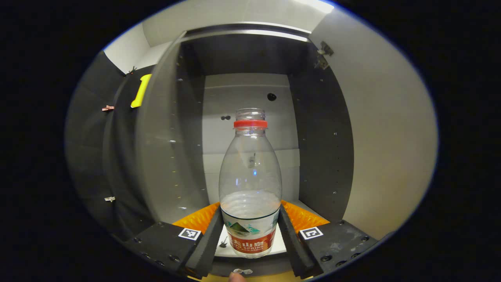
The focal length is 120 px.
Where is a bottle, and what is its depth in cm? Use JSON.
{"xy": [250, 184], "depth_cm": 9.5}
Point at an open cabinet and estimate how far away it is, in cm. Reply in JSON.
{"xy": [320, 137], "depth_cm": 30.3}
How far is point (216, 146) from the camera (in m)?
0.424
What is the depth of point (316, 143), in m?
0.327
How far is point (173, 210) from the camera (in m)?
0.168
